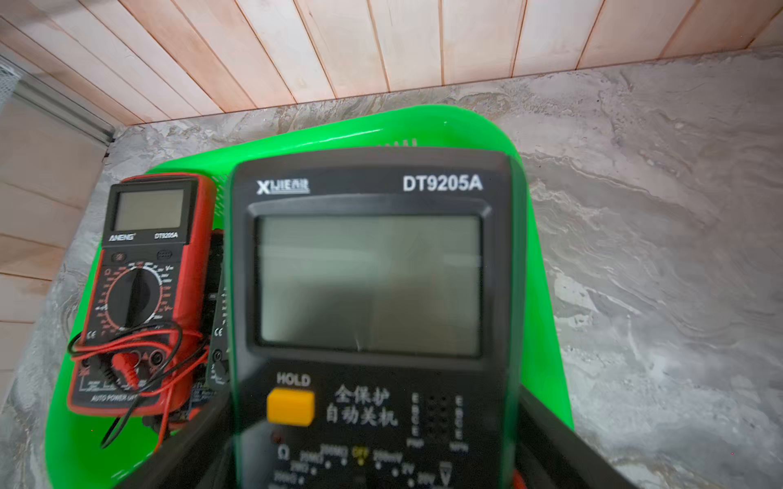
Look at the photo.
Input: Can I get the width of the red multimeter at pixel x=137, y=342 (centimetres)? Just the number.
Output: 9.0
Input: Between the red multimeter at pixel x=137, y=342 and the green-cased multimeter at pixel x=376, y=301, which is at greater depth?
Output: red multimeter
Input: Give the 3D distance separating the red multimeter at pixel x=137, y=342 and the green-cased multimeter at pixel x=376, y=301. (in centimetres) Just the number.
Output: 22.6
